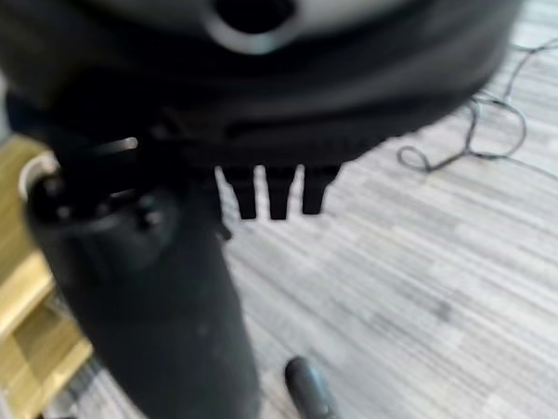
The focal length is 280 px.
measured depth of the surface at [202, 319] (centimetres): 7.9
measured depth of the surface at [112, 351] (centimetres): 7.5
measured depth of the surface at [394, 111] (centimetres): 6.1
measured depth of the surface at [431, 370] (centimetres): 45.6
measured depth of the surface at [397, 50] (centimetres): 5.2
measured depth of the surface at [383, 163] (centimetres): 67.4
